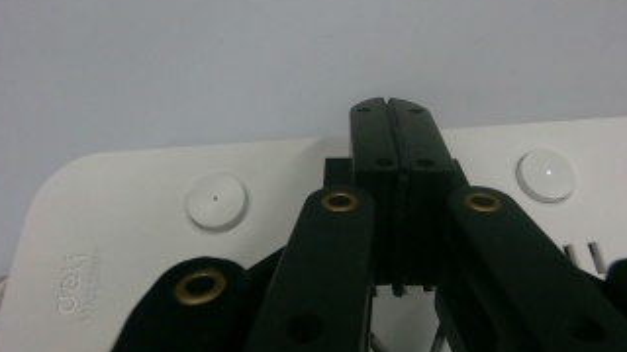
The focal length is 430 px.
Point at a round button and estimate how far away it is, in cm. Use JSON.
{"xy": [216, 200], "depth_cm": 10.4}
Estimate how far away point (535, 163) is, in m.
0.112
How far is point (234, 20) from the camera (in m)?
0.175
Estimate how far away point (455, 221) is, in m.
0.072
